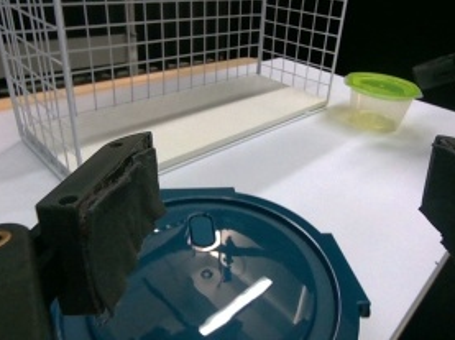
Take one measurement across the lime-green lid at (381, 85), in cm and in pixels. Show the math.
Physical size: about 10.7 cm
Opposite edges: (345, 78), (421, 94)
Apparent size = sqrt((421 - 345)^2 + (94 - 78)^2) = 78 px
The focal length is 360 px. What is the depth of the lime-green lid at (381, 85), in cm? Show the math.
Distance = focal length * physical size / apparent size = 360 * 10.7 / 78 = 49.4 cm
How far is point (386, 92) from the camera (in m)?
0.507
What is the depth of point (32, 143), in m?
0.392
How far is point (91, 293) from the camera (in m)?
0.071
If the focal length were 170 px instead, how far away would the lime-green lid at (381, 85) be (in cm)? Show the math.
Distance = focal length * physical size / apparent size = 170 * 10.7 / 78 = 23.3 cm
